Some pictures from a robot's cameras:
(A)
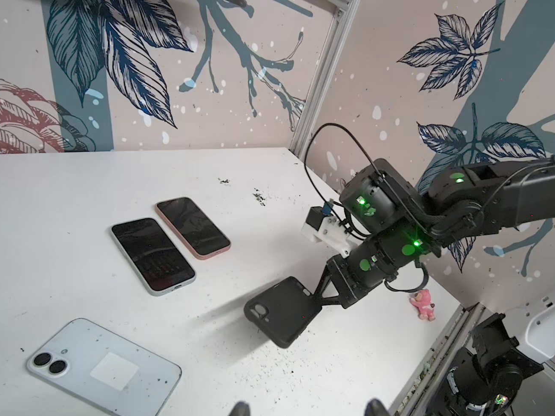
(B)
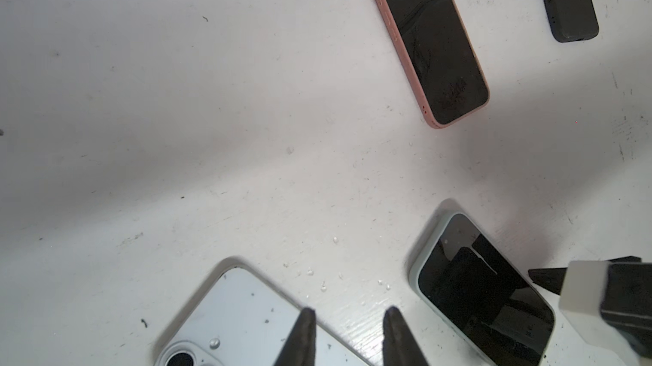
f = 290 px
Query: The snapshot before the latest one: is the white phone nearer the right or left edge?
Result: left
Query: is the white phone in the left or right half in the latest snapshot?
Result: right
